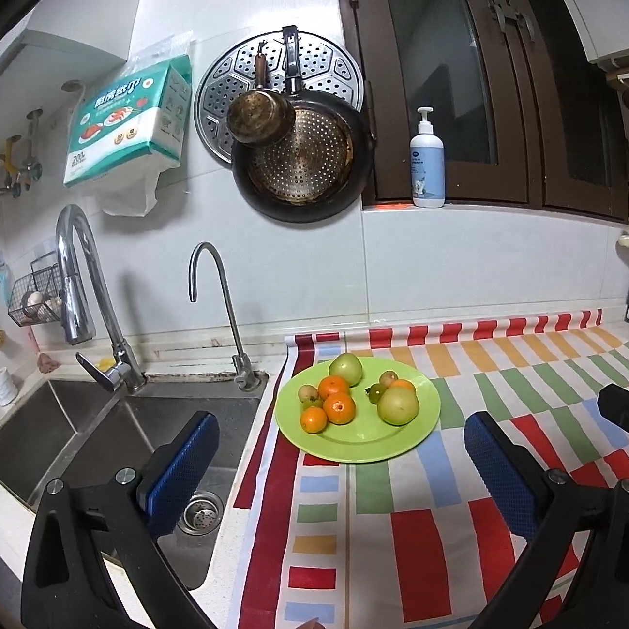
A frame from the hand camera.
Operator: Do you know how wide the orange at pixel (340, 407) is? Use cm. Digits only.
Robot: 3.8
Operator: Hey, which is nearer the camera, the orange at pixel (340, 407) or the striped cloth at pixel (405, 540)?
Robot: striped cloth
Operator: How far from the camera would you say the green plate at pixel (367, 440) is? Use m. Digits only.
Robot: 0.340
